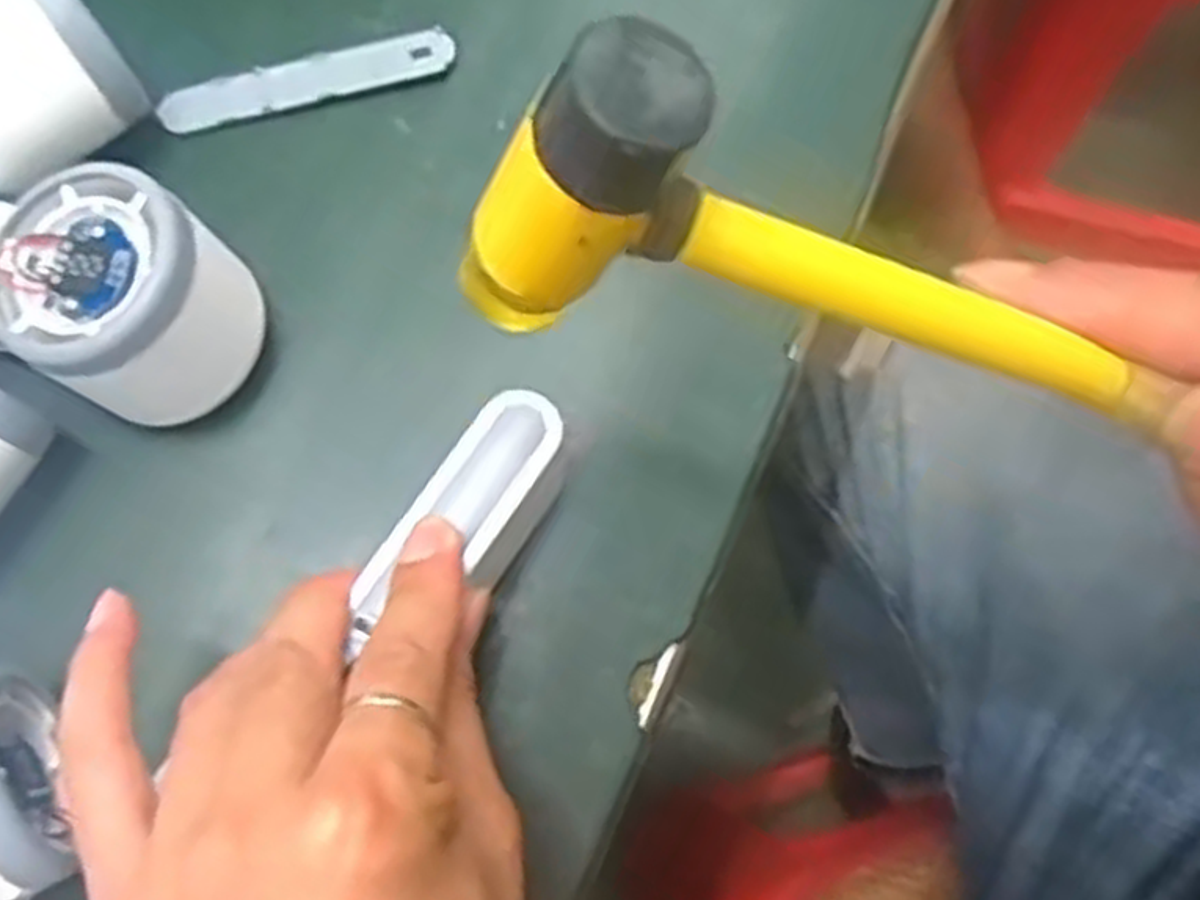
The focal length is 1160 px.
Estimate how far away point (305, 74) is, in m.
0.373
